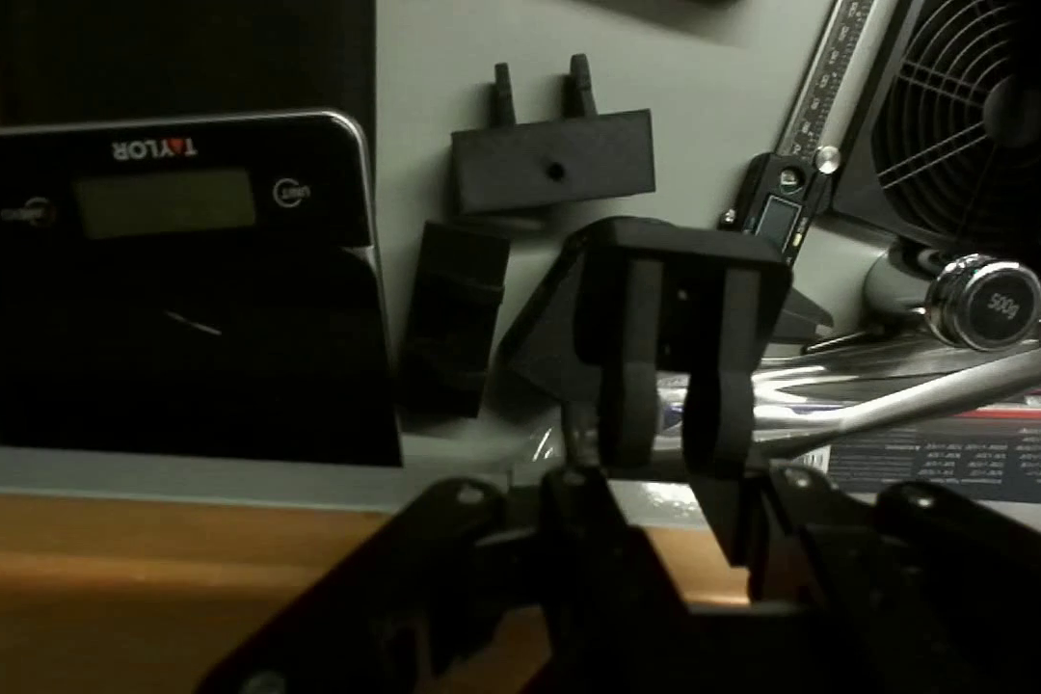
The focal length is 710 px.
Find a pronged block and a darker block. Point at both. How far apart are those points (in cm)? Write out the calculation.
Pronged block: pixel (556, 159), depth: about 26.5 cm
Darker block: pixel (456, 318), depth: about 28.1 cm
Difference in the image plane: about 7.1 cm
Depth difference = 28.1 - 26.5 = 1.6 cm
Distance = sqrt(difference in the image plane^2 + depth difference^2) = sqrt(7.1^2 + 1.6^2) = 7.3 cm
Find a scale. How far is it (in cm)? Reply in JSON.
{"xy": [159, 178], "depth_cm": 25.4}
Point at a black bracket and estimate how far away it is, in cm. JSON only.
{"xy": [683, 245], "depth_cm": 13.5}
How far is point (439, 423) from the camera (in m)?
0.32
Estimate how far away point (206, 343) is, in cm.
27.4
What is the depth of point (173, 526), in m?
0.18
